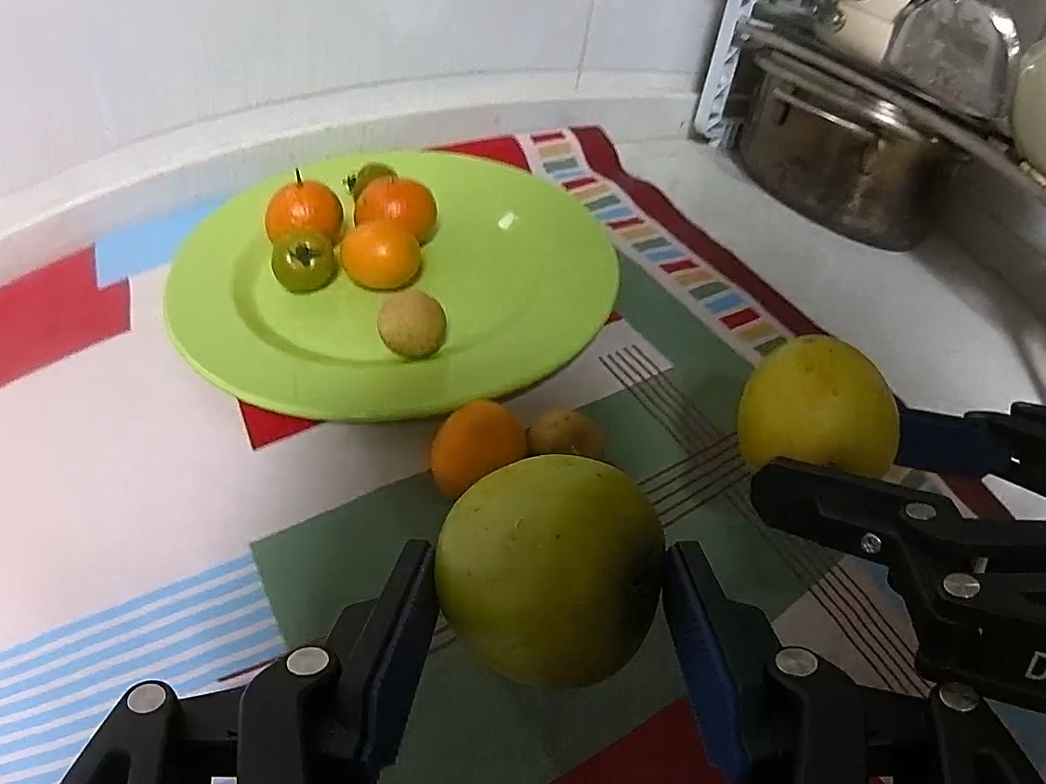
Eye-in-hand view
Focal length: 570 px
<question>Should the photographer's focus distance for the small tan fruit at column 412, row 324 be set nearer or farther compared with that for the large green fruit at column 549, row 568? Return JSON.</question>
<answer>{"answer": "farther"}</answer>
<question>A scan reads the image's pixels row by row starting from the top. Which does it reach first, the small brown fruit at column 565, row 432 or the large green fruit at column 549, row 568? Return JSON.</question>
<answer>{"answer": "the small brown fruit"}</answer>
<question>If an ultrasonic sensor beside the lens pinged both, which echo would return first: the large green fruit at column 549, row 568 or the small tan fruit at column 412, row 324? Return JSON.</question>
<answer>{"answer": "the large green fruit"}</answer>
